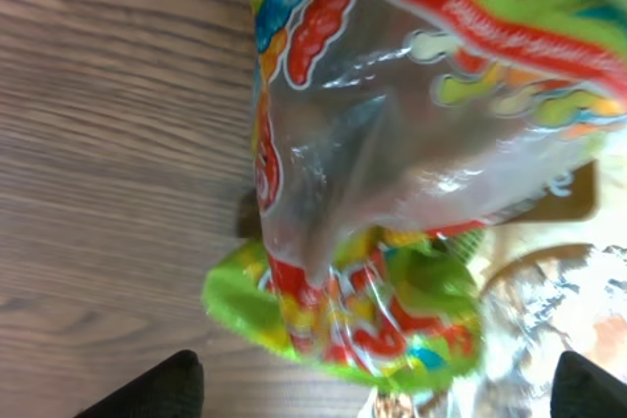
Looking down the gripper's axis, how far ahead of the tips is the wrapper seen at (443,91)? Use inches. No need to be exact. 1
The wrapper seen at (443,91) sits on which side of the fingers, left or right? right
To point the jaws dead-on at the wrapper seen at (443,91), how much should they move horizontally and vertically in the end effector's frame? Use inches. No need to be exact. right by 1, then up by 2
